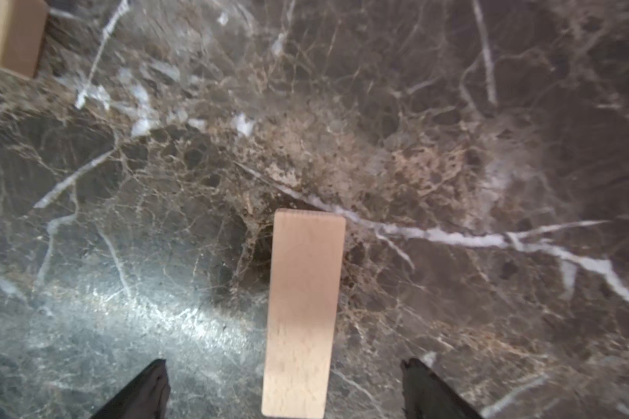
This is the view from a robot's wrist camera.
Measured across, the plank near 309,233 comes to 29 mm.
